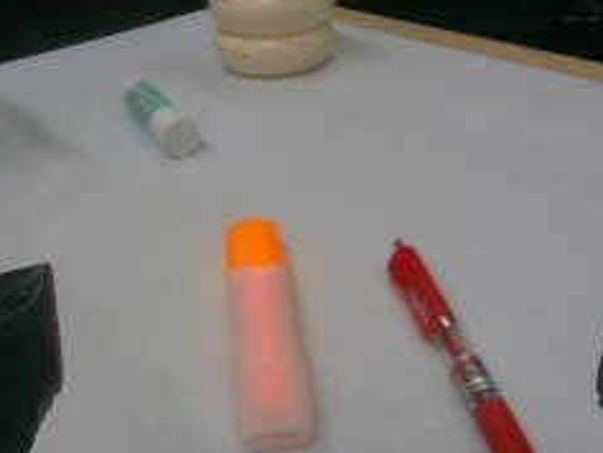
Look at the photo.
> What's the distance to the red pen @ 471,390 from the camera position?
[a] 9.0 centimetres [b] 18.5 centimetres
[b]
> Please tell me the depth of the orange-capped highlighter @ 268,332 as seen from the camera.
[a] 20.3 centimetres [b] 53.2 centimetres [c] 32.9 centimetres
[a]
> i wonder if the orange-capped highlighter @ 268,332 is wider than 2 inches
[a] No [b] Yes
[a]
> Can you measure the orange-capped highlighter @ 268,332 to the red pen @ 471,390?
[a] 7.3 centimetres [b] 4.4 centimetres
[a]
